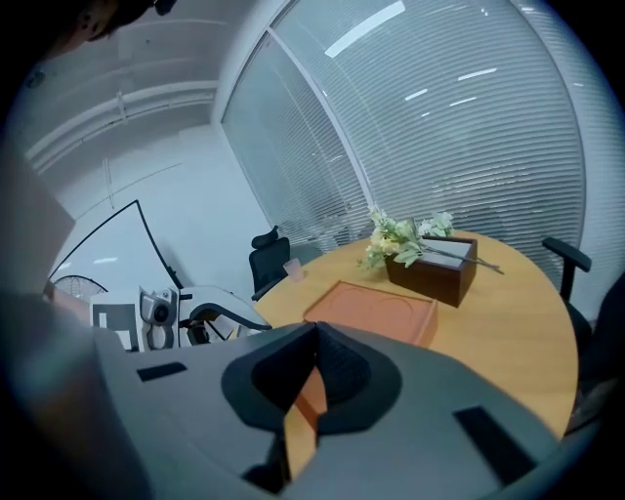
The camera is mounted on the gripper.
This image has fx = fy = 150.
I want to know how far the orange box located at (x=376, y=312) is from the camera. In mm, please. Answer: 250 mm
From where this photo was taken, how far away is point (x=327, y=301)? In mm, please. Answer: 345 mm
ok so point (x=238, y=303) and point (x=241, y=157), which one is further away from the camera in this shot Answer: point (x=241, y=157)
Is point (x=387, y=261) or point (x=332, y=204) the nearer one? Answer: point (x=387, y=261)
Quick one: depth of point (x=449, y=215)? In mm, please. Answer: 365 mm
What's the range from the camera to point (x=274, y=199)? In mm, please. Answer: 1251 mm
